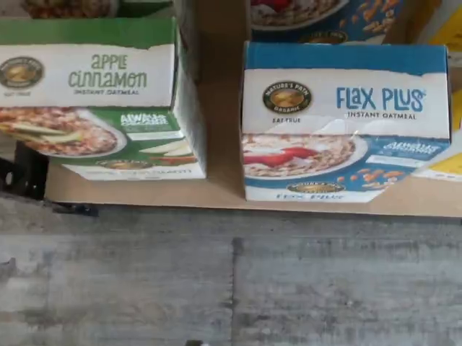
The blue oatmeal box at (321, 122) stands 20.5 centimetres high.
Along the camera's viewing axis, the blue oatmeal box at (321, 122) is 25.8 centimetres out.
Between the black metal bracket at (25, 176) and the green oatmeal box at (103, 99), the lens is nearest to the green oatmeal box.
